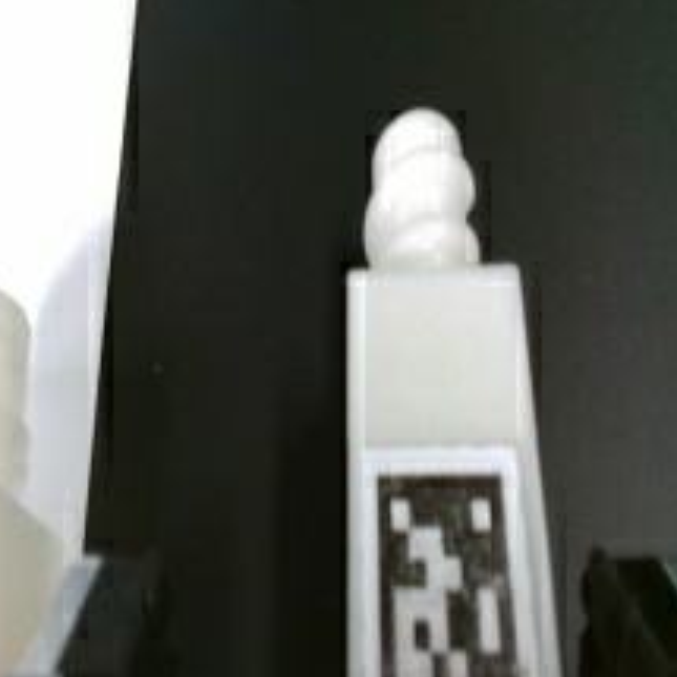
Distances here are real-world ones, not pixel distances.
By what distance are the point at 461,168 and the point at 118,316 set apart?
0.284ft

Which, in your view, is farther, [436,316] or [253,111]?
[253,111]

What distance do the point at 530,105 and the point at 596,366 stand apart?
1.81 inches

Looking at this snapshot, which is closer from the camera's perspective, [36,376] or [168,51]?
[36,376]

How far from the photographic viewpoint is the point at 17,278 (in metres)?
0.131

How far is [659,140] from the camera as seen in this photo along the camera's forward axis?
0.132 metres

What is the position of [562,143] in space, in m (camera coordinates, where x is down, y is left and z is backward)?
(-0.030, -0.060, -0.134)

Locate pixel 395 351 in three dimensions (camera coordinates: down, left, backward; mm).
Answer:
(1, -10, -84)

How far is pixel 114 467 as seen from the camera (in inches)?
4.59

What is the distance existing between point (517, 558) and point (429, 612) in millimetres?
14

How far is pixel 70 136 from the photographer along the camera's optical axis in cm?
14.3

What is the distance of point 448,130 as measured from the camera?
0.106 meters

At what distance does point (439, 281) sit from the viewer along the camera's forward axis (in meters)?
0.086

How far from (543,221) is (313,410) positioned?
0.214 ft

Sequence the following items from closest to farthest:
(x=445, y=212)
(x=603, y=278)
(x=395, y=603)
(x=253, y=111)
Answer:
(x=395, y=603)
(x=445, y=212)
(x=603, y=278)
(x=253, y=111)

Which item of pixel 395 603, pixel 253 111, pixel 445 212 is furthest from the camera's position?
pixel 253 111

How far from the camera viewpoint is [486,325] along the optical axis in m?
0.084

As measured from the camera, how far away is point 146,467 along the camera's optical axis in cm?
11.6

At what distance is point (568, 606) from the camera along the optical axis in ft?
0.338

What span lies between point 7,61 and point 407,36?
0.121m

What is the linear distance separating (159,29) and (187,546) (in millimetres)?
92

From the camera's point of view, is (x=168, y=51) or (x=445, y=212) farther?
(x=168, y=51)

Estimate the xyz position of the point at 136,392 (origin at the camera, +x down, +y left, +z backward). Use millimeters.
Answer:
(7, 49, -121)
